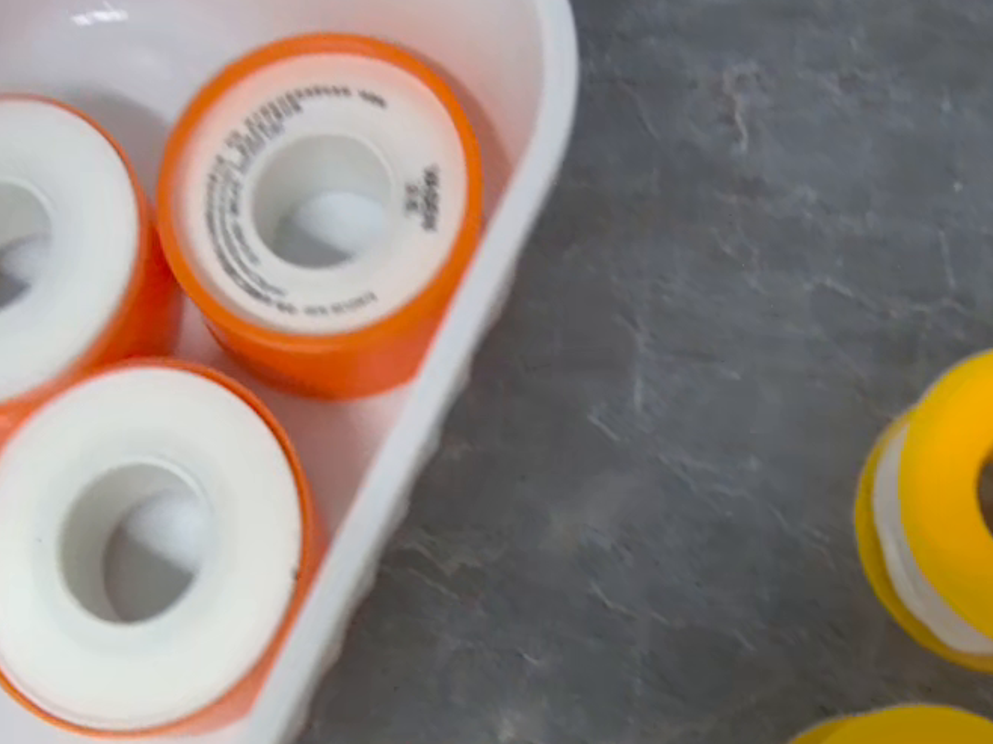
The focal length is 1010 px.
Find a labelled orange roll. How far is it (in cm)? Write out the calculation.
Location: (320, 193)
Opposite edges: (241, 363), (392, 45)
Size in the image = √((392 − 241)² + (363 − 45)²) = 352 px
True size ≈ 7.4 cm
Distance = focal length × true size ÷ size in the image = 1010 × 7.4 ÷ 352 = 21.2 cm
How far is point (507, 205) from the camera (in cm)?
17.0
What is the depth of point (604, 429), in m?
0.228
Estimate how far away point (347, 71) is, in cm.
22.5
